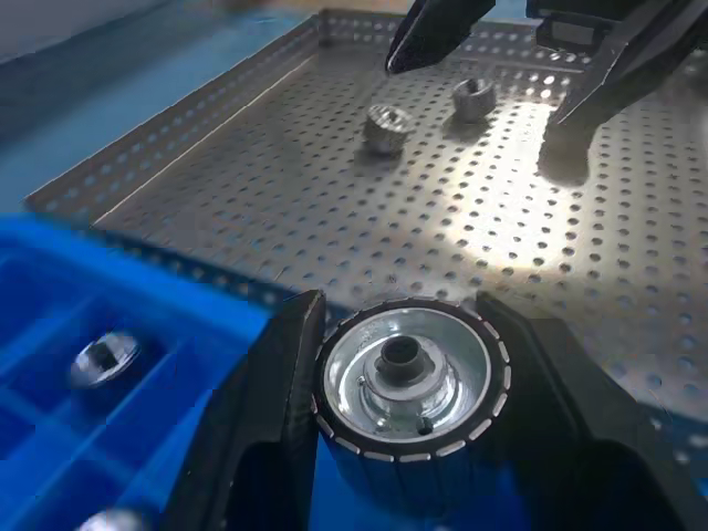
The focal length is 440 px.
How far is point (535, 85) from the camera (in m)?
0.406
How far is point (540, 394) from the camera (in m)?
0.070
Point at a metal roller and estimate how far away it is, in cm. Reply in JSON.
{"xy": [414, 371], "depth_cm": 7.9}
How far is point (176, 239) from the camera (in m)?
0.289
